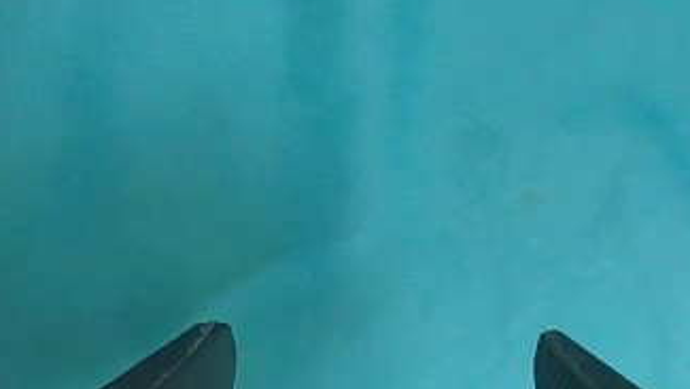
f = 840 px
- Approach-axis distance from fingertips to the teal cloth located at (393, 52), please.
A: 60 millimeters
B: 97 millimeters
C: 156 millimeters
- A: 60 millimeters
- Is the arm lined up on the teal cloth located at (393, 52), give or take 8 millimeters?
A: No
B: Yes
- A: No
